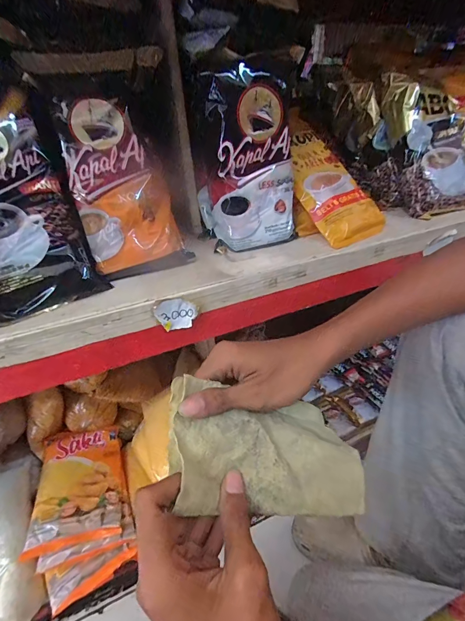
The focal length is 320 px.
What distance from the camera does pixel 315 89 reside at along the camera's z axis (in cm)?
57.7

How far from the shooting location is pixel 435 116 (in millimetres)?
495

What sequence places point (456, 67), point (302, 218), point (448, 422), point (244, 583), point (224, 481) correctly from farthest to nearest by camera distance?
point (456, 67) > point (302, 218) > point (448, 422) > point (224, 481) > point (244, 583)

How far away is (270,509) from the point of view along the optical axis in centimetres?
23.5

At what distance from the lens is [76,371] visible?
1.040 feet

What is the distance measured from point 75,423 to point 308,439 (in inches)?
20.42

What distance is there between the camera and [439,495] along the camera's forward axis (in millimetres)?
407

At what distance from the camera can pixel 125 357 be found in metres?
0.332

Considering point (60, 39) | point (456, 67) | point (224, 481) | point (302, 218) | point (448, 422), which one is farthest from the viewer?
point (456, 67)

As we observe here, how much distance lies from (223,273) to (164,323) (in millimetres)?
97

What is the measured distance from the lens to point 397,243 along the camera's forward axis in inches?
16.88

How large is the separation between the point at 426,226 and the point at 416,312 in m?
0.209

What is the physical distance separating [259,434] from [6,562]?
1.543 feet

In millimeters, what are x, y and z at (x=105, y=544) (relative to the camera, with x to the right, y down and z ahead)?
(-188, 347, 480)

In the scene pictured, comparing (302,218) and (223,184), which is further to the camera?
(302,218)

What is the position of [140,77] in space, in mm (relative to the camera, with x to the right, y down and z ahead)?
(-96, -243, 339)

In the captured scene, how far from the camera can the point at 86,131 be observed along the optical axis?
13.18 inches

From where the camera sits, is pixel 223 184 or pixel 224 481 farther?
pixel 223 184

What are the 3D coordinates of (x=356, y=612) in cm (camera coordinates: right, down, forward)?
(12.1, 29.3, 31.5)

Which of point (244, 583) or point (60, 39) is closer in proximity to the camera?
point (244, 583)

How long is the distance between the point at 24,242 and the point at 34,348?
0.344 ft

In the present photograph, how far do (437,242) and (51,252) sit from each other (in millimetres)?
485

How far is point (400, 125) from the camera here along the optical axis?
0.500 m
